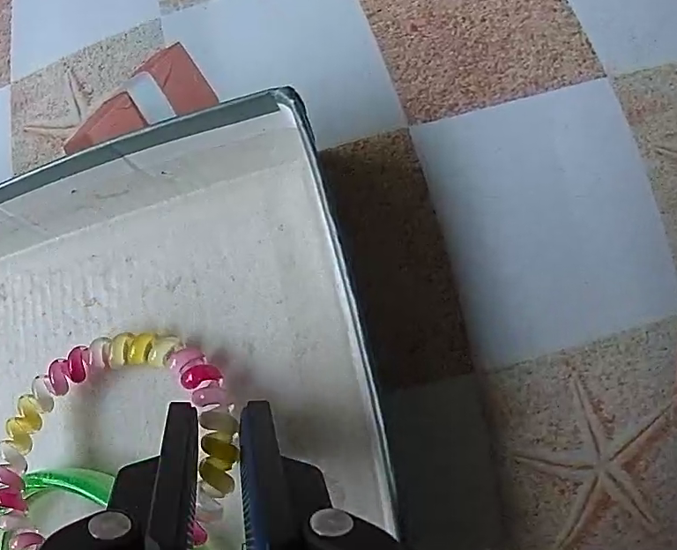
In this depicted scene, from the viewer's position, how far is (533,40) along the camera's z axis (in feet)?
0.463

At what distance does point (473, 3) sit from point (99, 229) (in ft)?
0.432

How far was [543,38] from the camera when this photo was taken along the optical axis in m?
0.140

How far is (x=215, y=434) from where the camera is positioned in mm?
125

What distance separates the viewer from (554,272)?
0.132m

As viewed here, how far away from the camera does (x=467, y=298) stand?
0.134 meters

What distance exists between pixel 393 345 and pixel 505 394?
0.031 meters

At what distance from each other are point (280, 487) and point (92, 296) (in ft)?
0.299

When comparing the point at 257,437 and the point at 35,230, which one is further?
the point at 35,230

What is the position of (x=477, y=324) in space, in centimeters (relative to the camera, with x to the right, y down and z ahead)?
(3.5, 1.2, 13.3)

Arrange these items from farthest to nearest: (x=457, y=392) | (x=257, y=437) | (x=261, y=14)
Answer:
(x=261, y=14)
(x=457, y=392)
(x=257, y=437)

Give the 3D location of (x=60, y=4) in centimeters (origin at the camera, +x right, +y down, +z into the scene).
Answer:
(-10.1, -10.6, 17.0)

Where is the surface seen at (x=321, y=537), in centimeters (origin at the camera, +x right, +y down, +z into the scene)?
(-0.1, 3.7, 7.2)

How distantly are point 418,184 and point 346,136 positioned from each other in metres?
0.024

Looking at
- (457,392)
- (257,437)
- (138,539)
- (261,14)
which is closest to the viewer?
(138,539)

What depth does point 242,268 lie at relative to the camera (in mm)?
140

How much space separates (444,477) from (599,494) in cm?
4.3

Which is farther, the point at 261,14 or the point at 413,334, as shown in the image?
the point at 261,14

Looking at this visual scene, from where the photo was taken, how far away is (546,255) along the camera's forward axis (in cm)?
13.3

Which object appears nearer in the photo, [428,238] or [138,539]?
[138,539]

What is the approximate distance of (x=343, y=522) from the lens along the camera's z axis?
0.248 feet

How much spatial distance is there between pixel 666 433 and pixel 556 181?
7.2 centimetres

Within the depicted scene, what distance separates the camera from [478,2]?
14.5 cm
